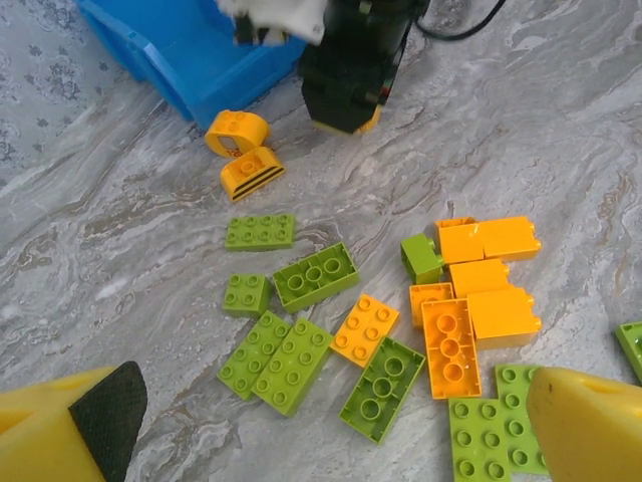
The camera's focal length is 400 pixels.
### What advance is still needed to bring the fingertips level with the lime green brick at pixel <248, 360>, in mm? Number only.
163

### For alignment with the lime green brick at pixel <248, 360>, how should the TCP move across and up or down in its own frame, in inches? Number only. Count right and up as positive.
-2.5, -5.6

